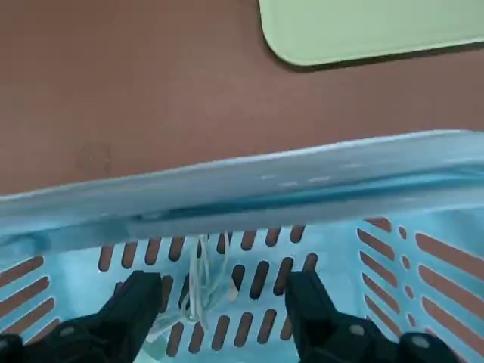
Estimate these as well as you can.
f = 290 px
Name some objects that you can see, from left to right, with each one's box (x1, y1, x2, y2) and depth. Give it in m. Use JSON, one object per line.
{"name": "light blue plastic basket", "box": [0, 132, 484, 362], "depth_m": 0.182}
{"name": "white cable", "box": [148, 232, 229, 341], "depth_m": 0.260}
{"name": "light green tray", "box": [259, 0, 484, 66], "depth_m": 0.235}

